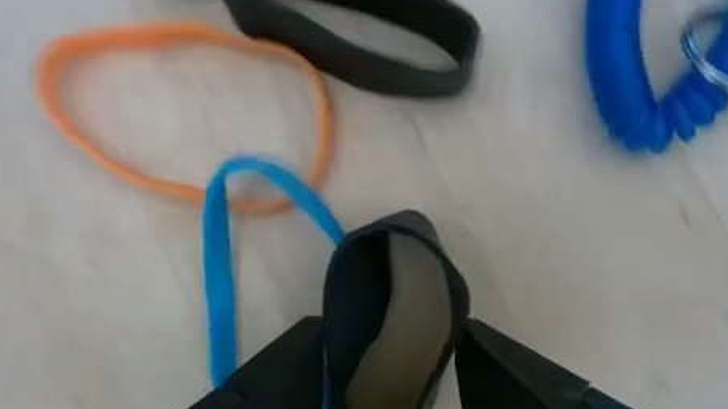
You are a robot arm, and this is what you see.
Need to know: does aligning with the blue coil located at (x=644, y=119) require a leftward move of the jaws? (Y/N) N
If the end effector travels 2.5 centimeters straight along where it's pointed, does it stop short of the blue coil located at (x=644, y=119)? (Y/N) N
